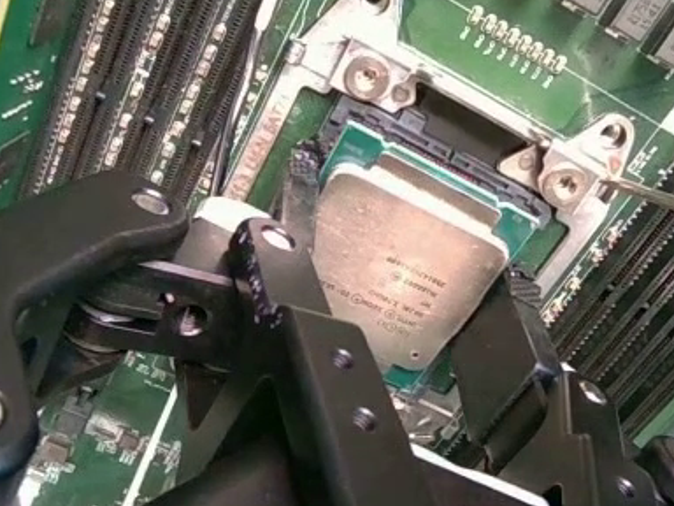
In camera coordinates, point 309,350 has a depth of 0.084 metres.
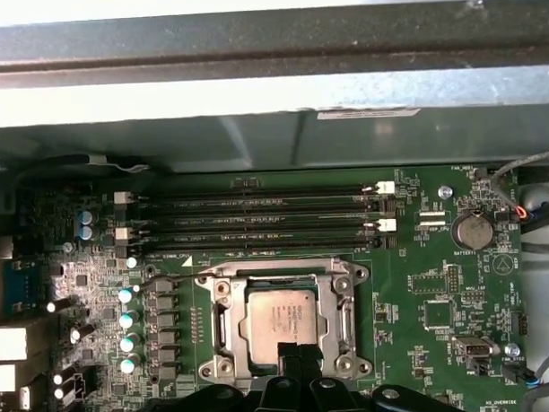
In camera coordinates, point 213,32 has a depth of 0.063 metres.
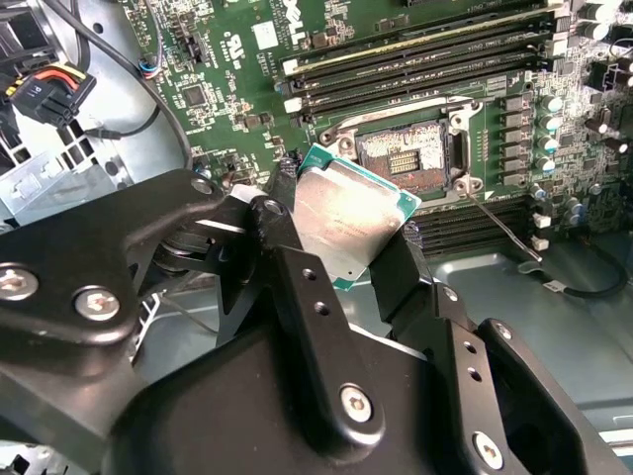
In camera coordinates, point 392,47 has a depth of 0.221 metres.
